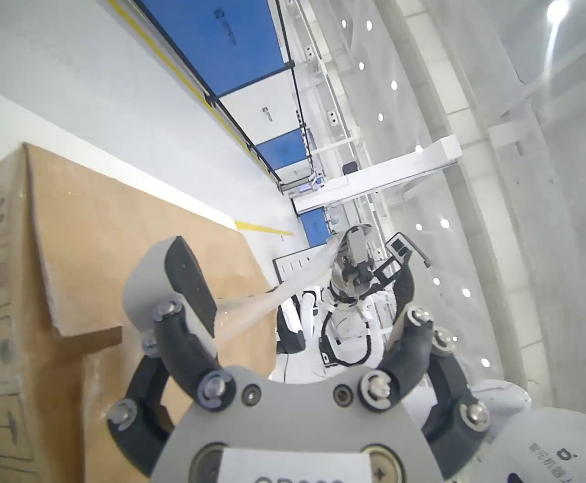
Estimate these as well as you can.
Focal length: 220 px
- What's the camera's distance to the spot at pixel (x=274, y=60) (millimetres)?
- 2376mm.
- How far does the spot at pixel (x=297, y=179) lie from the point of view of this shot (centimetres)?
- 596.5cm.
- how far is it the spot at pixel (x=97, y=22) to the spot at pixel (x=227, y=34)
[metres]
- 1.142m.
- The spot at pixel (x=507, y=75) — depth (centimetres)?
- 346.0cm.
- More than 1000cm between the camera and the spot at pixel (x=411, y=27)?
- No.
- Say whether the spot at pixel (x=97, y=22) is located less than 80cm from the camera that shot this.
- No.
